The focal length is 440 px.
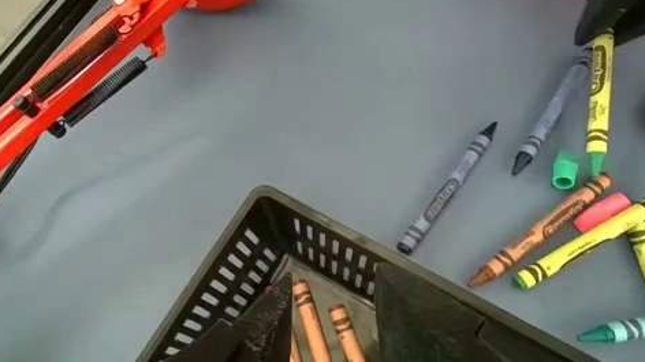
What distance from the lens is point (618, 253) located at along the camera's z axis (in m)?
0.228

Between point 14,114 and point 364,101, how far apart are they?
0.198 metres

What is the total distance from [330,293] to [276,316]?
0.157 m

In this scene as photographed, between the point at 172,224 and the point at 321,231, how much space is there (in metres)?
0.108

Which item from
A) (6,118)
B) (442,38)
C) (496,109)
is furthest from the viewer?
(442,38)

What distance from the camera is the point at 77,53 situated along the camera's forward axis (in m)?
0.224

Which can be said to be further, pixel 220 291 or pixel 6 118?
pixel 6 118

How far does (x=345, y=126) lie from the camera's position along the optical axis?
10.73 inches

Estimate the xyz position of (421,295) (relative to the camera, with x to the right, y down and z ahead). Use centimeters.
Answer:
(1.9, 2.2, 8.4)

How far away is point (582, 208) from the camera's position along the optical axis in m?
0.236

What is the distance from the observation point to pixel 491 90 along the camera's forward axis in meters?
0.273

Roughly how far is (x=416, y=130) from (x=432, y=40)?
67mm

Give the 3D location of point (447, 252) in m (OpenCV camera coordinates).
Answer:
(0.064, 0.037, 0.235)

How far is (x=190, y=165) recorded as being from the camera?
10.67 inches

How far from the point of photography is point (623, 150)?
25.0 cm

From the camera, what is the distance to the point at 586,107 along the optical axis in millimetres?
263

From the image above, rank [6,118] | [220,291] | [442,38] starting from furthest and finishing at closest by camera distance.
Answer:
[442,38]
[6,118]
[220,291]

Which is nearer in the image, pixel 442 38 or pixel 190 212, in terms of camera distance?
pixel 190 212

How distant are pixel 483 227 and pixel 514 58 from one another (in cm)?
11.1

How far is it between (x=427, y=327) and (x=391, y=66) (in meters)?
0.238

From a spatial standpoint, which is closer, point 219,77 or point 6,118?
point 6,118

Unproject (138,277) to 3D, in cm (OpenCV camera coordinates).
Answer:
(-10.6, 5.6, 24.4)

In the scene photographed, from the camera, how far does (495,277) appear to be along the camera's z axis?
0.226 m
